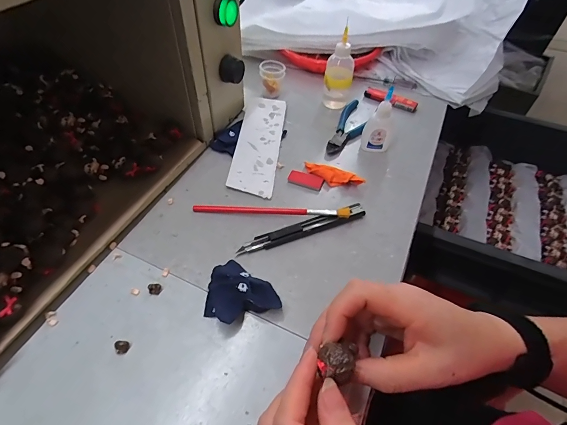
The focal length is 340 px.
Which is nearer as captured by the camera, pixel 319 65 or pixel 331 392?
pixel 331 392

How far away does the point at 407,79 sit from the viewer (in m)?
0.553

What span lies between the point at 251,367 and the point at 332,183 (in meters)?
0.223

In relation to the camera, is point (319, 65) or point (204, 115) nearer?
point (204, 115)

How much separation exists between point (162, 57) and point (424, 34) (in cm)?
43.8

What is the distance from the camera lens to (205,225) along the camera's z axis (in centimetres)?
35.7

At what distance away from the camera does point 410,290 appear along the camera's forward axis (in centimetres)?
25.3

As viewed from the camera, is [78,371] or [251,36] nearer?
[78,371]

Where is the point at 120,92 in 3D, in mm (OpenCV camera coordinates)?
(-212, -156, 430)

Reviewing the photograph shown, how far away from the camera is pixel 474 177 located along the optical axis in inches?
28.98

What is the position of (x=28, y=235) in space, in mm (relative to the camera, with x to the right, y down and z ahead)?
(-234, 21, 303)

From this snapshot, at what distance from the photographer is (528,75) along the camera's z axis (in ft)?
5.318

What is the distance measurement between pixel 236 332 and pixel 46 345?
0.507ft

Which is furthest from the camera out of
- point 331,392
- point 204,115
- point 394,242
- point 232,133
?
point 232,133

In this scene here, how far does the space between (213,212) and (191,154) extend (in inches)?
3.50

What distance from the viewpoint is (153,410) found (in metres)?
0.246

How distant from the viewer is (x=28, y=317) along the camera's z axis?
0.880 ft

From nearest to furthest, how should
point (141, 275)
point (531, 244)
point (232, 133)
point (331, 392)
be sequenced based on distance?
point (331, 392) < point (141, 275) < point (232, 133) < point (531, 244)

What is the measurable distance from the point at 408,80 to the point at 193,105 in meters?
0.358

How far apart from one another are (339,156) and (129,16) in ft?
0.943

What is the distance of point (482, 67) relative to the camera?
0.559 meters

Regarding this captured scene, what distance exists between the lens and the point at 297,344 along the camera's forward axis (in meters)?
0.282

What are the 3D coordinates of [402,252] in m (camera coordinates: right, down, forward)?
(0.119, 0.041, 0.345)
